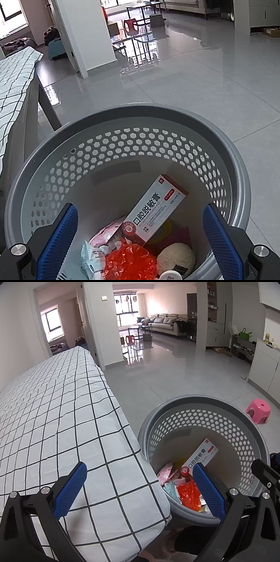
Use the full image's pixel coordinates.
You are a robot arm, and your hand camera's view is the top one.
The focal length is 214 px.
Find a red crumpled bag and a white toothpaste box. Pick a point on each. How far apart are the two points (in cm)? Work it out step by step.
Red crumpled bag: pixel (130, 269), depth ≈ 27.3 cm
White toothpaste box: pixel (156, 206), depth ≈ 32.0 cm
Difference in the image plane ≈ 9.3 cm
Depth difference = 32.0 − 27.3 = 4.7 cm
Distance = √(difference in the image plane² + depth difference²) = √(9.3² + 4.7²) = 10.4 cm
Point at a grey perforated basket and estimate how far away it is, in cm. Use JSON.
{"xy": [124, 142], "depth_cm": 32.6}
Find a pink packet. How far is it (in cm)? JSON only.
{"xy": [106, 232], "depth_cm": 37.6}
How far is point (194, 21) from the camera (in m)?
3.380
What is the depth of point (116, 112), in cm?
29.3
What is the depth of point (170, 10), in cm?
458.6
